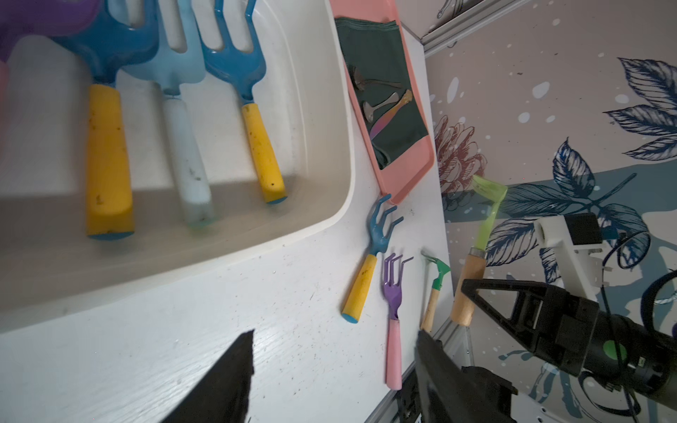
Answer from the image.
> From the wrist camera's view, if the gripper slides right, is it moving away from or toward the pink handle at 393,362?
toward
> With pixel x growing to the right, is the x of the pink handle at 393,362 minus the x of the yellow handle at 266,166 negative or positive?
positive
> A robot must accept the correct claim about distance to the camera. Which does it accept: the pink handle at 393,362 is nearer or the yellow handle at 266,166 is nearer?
the yellow handle is nearer
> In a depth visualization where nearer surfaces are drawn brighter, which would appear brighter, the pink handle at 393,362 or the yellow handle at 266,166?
the yellow handle
